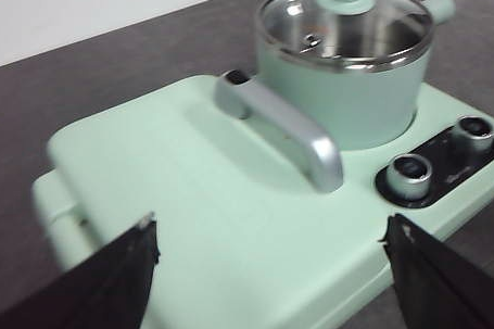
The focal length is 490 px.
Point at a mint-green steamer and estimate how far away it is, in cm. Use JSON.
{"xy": [343, 83], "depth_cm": 38.9}
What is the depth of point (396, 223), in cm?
11.3
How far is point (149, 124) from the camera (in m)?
0.414
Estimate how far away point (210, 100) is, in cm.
43.9
